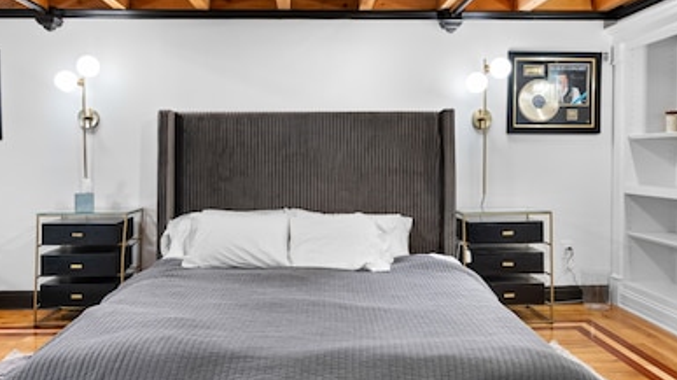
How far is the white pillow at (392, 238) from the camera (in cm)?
366.5
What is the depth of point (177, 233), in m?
3.63
